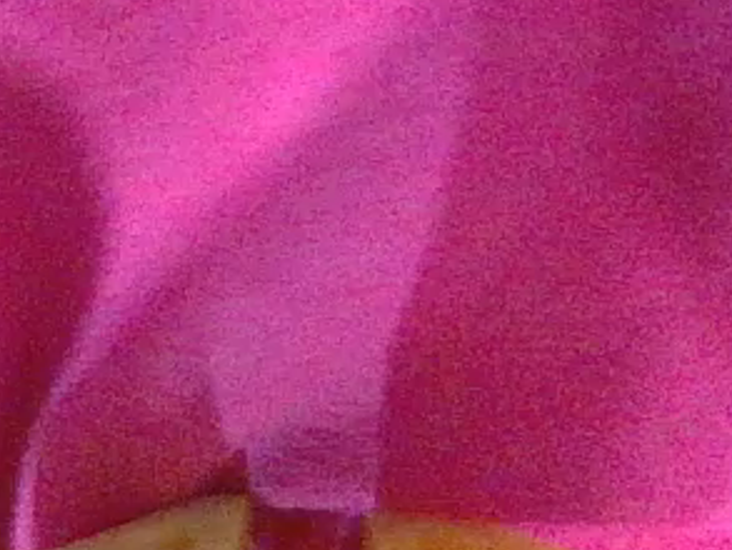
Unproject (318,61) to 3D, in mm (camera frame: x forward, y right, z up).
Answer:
(73, -4, 16)

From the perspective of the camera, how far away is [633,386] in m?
0.088

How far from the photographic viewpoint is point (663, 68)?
7.6 cm

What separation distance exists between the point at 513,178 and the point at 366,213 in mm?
12

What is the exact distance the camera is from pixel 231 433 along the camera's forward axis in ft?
0.279

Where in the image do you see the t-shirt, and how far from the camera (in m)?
(306,28), 0.072 m

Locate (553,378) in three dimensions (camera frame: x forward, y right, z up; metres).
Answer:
(0.087, 0.016, -0.009)

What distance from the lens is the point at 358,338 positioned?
0.082 metres

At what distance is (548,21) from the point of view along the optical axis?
0.073 metres

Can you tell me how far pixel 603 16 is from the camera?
7.3 centimetres

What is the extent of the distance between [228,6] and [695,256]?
4.4 cm

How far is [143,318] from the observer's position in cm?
8.1

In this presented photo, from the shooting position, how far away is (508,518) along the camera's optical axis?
0.313 feet

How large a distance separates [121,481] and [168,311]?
0.016 m

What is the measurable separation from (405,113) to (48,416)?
0.131 ft
